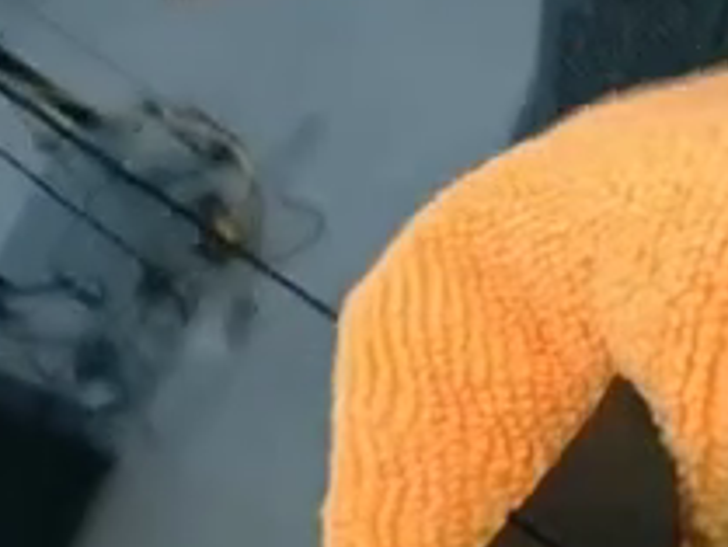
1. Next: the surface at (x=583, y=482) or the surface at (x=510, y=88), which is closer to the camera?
The surface at (x=583, y=482).
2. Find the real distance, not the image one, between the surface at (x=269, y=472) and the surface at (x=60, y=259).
About 1.33 metres.
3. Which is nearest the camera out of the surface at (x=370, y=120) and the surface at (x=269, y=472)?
The surface at (x=269, y=472).
